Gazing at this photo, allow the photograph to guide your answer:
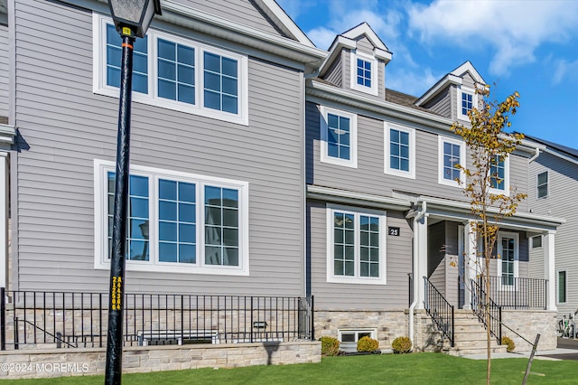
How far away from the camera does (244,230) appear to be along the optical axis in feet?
31.9

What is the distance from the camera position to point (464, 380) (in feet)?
25.7

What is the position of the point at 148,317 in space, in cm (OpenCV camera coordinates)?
(-255, 227, 852)

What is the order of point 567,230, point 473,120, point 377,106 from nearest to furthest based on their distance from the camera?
point 473,120 → point 377,106 → point 567,230

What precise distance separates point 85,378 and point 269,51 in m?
7.27

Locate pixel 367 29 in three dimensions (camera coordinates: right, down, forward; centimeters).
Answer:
(228, -476, 1370)

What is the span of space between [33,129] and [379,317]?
881 cm

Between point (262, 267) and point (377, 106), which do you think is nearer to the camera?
point (262, 267)

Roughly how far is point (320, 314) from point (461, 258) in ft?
16.7

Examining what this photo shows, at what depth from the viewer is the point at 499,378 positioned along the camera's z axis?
8000 mm

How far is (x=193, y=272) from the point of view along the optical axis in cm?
905

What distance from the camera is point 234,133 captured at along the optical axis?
9.87m

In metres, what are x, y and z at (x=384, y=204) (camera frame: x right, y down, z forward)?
(2.51, 0.32, 12.36)

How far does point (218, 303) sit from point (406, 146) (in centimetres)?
764

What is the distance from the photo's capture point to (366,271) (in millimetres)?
12117

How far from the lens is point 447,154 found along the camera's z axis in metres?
14.6

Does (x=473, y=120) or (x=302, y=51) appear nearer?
(x=473, y=120)

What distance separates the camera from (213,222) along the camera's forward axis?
943cm

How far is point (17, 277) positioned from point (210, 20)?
586cm

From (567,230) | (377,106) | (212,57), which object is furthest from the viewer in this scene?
(567,230)

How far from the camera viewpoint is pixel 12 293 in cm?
766

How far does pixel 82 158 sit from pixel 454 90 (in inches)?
461

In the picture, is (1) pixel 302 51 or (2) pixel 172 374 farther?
(1) pixel 302 51
